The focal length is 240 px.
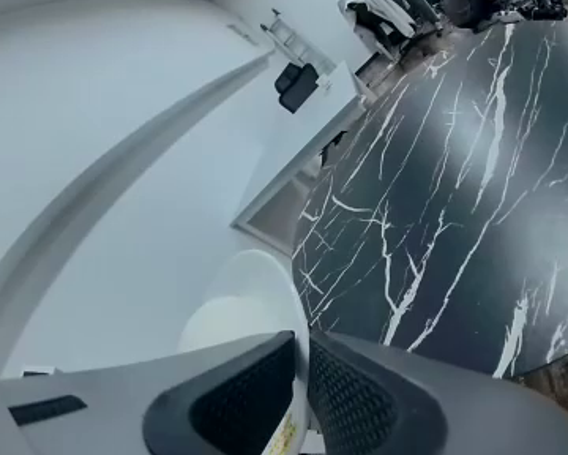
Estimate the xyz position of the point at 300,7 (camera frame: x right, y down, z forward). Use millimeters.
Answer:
(204, -3632, 3011)

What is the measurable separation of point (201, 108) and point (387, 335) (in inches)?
80.90

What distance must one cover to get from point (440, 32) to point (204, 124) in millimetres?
2854

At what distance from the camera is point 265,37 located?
346.8cm

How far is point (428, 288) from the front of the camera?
0.26 meters

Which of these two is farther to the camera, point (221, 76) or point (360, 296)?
point (221, 76)

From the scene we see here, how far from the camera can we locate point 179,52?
1730 millimetres

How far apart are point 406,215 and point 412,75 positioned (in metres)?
0.52

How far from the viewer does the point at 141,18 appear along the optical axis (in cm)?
166.0

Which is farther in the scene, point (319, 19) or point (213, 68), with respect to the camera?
point (319, 19)

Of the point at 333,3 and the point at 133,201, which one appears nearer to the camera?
the point at 133,201

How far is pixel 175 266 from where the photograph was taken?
109.4 cm

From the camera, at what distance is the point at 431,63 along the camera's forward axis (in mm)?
501

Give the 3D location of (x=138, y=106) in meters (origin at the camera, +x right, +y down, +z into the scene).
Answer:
(-0.867, -0.687, 1.187)

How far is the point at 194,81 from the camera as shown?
165.4 centimetres

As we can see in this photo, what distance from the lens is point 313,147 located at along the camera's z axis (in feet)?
3.20

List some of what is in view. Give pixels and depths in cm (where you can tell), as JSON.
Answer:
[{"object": "table", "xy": [510, 165], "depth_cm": 22.1}, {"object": "plate", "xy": [251, 304]}]

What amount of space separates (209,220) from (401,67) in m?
2.85
